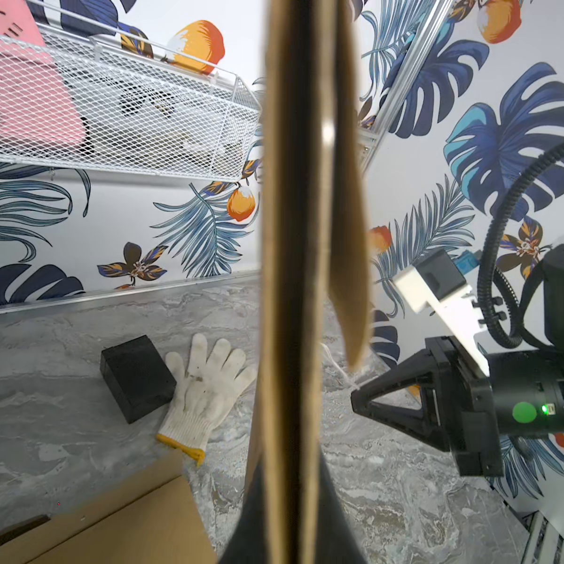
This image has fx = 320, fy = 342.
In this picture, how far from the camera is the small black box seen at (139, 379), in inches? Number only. 18.4
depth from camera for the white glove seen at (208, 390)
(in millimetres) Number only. 534
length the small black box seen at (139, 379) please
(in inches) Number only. 4.3
